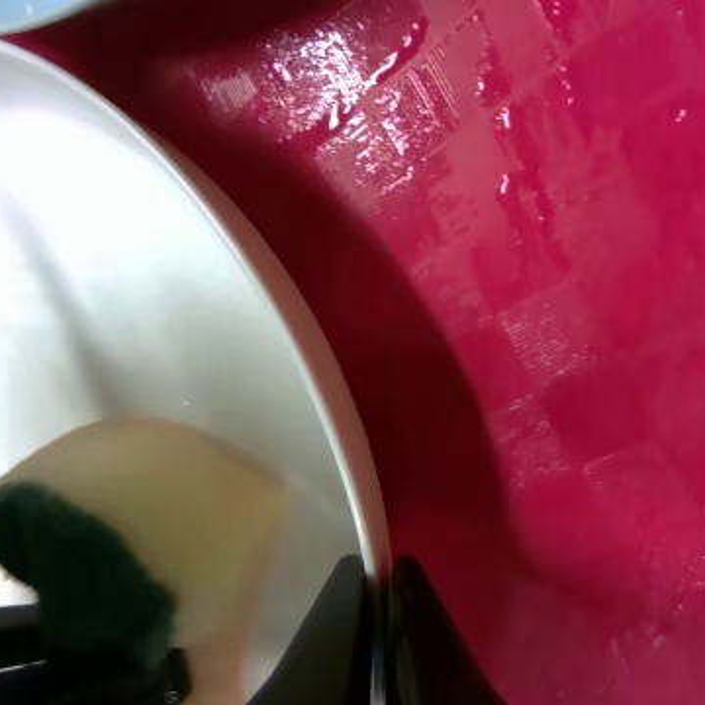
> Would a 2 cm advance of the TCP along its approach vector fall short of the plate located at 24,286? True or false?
True
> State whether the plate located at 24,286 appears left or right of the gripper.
Left
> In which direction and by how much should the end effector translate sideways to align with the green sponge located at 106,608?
1.6 in left
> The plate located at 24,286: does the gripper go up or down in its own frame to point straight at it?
Up
